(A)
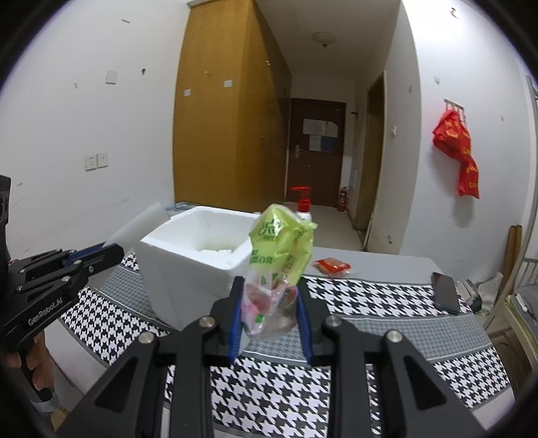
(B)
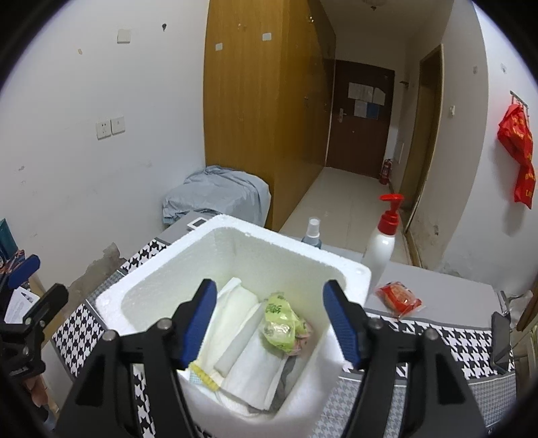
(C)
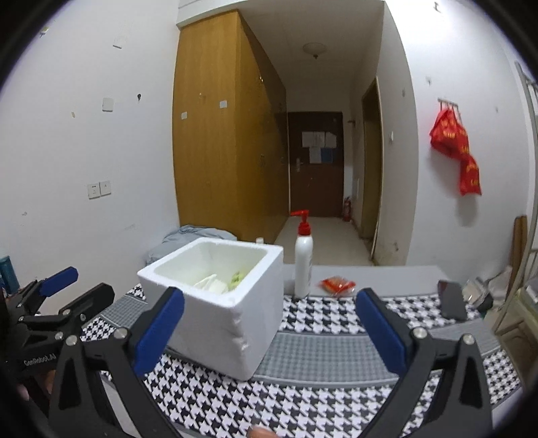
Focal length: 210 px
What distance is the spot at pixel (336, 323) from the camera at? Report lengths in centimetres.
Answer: Around 37.0 cm.
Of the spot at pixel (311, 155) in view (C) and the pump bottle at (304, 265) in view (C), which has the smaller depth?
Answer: The pump bottle at (304, 265) in view (C) is closest.
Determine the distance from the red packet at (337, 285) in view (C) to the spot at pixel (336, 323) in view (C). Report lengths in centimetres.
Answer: 10.8 cm
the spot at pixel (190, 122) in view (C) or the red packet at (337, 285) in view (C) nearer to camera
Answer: It's the red packet at (337, 285) in view (C).
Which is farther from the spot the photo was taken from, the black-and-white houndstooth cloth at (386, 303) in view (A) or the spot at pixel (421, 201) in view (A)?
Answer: That's the spot at pixel (421, 201) in view (A).
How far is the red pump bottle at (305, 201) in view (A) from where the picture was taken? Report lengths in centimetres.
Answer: Close to 43.1 cm.
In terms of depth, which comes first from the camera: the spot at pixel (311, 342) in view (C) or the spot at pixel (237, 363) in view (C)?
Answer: The nearer one is the spot at pixel (237, 363) in view (C).
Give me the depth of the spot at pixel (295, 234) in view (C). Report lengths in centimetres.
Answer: Estimated at 307.4 cm.
